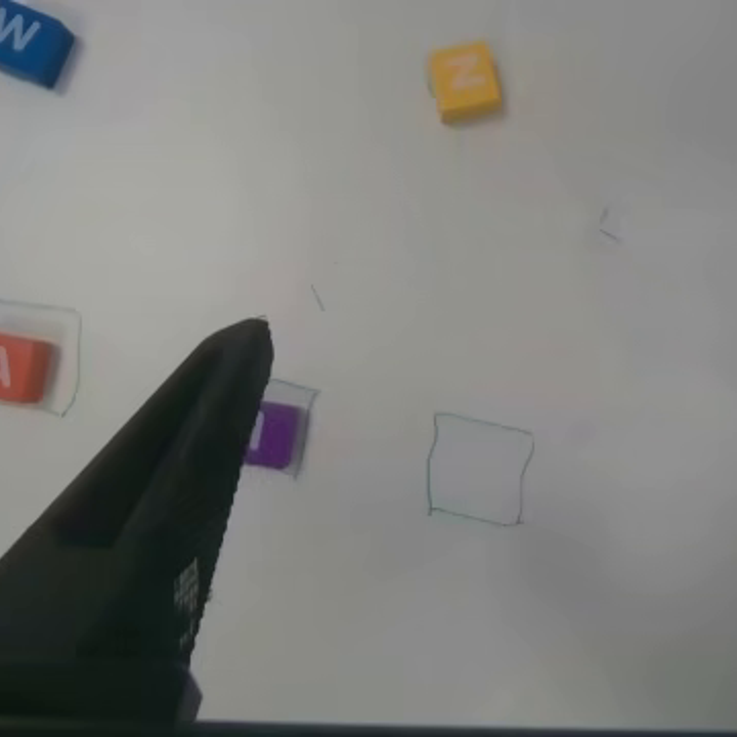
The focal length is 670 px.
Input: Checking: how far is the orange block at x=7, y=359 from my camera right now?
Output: Approx. 30 cm.
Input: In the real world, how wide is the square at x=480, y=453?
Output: Approx. 5 cm.
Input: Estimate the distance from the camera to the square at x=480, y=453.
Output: Approx. 33 cm.
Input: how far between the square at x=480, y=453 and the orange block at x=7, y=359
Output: Approx. 22 cm.
